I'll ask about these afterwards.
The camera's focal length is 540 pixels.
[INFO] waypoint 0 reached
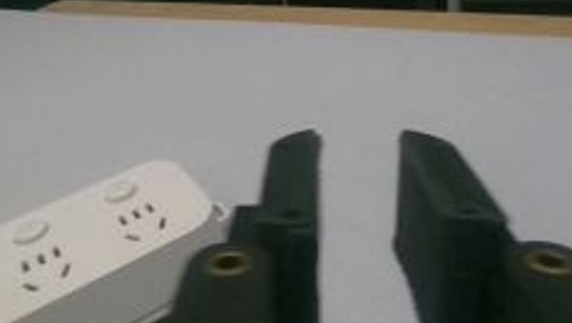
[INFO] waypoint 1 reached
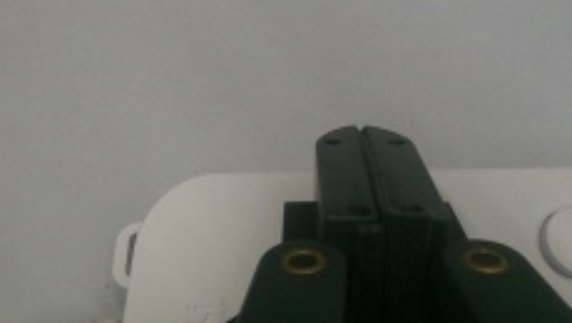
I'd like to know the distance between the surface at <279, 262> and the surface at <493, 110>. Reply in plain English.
Just about 11.0cm.
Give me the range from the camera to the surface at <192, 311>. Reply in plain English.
I'd estimate 11.1cm.
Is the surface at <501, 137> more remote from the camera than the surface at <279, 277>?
yes
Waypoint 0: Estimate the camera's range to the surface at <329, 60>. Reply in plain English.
44.3cm.
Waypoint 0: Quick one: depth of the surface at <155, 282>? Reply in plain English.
Maybe 22.9cm.
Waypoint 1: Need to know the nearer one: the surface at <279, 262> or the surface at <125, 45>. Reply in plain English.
The surface at <279, 262> is nearer.
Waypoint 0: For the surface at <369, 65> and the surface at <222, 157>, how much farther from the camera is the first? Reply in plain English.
Approximately 8.4cm.
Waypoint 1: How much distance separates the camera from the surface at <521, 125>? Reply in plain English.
Looks like 15.7cm.
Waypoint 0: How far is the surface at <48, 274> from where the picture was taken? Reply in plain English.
It's 22.1cm away.
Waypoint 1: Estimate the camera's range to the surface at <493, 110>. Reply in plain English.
Its depth is about 15.9cm.
